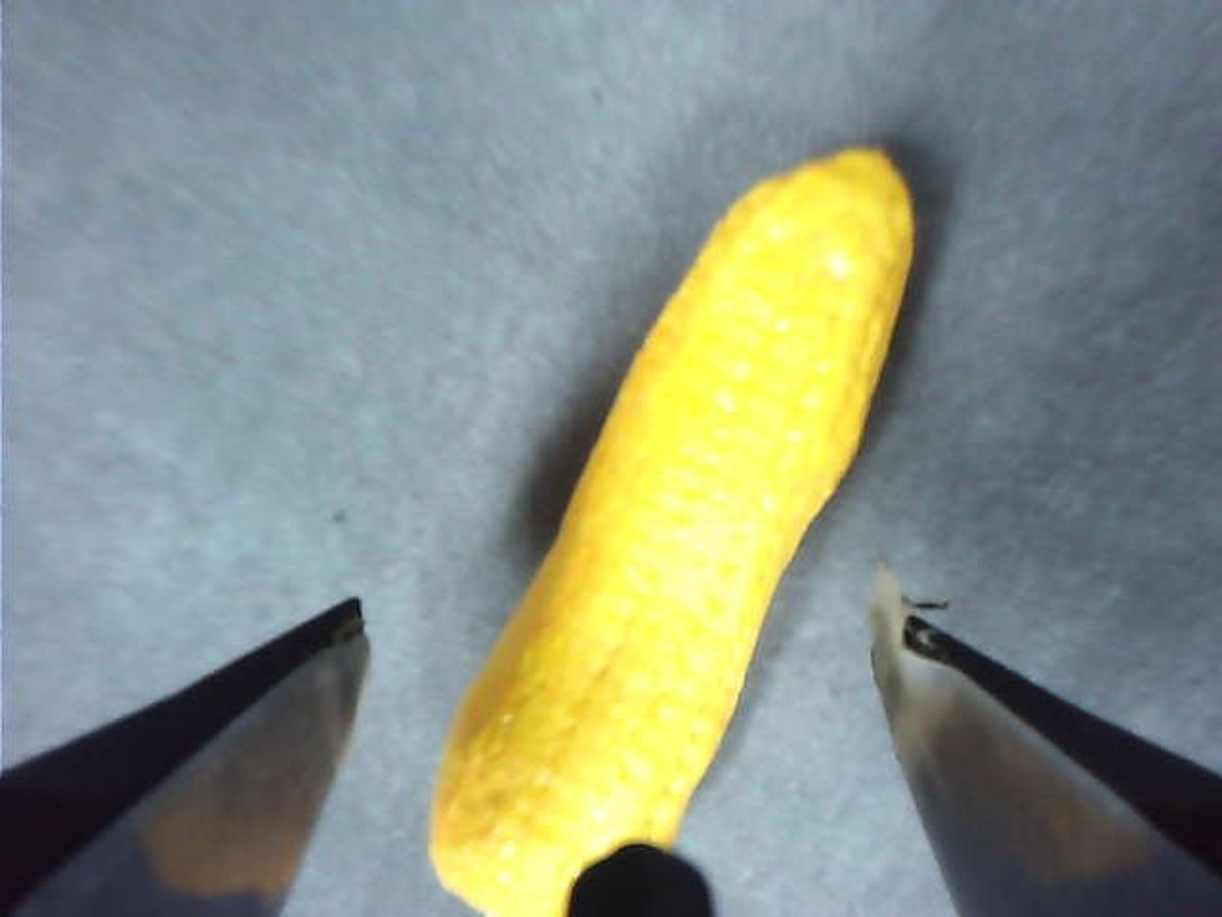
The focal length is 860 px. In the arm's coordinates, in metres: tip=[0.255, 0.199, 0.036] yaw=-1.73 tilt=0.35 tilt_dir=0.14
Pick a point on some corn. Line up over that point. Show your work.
Corn: pixel (592, 721)
Where the gripper would land: (625, 622)
Offset right in the image ≈ -0.003 m
Offset up in the image ≈ -0.012 m
Image right, in the arm's axes = (cos(yaw), sin(yaw)) = (cos(-1.73), sin(-1.73)) = (-0.159, -0.987)
Image up, in the arm's axes = (-sin(yaw), cos(yaw)) = (0.987, -0.159)
Move = offset right × image right + offset up × image up = -0.003 × (-0.159, -0.987) + (-0.012) × (0.987, -0.159) = (-0.011, 0.005) m
New position = tip + move = (0.255, 0.199) + (-0.011, 0.005) = (0.244, 0.204) m
Distance to move = √((-0.011)² + 0.005²) = 0.012 m
Lined up before moving (within 0.02 m)? 0.012 < 0.02, so yes
